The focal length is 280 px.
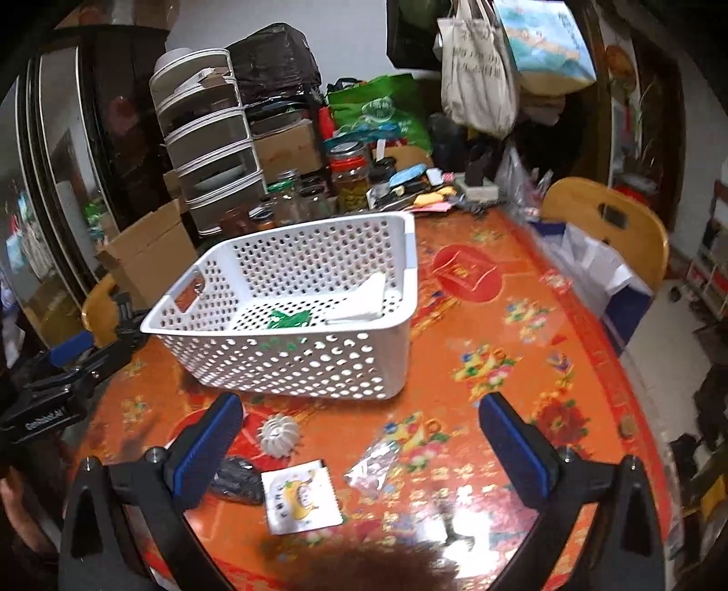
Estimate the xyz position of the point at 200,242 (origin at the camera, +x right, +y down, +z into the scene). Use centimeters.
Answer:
(-53.8, -23.7, 80.8)

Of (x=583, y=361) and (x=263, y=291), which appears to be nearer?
(x=583, y=361)

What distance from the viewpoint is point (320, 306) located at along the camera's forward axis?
0.401 m

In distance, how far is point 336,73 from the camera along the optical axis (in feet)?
3.233

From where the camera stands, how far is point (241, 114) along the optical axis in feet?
1.805

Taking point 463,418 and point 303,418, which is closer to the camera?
point 463,418

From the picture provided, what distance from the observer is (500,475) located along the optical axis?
0.191 m

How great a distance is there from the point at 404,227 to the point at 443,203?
0.351 m

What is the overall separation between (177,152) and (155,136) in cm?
70.2

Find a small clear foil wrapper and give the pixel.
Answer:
(373,463)

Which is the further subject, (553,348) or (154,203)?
(154,203)

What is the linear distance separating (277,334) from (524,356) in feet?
0.865

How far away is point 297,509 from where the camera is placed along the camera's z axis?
0.634 ft

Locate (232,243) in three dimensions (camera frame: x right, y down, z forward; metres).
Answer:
(-0.197, -0.106, 0.390)

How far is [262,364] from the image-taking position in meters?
0.235

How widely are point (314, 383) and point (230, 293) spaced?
25.7 centimetres

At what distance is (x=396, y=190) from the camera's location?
2.110ft

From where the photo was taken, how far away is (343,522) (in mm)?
189
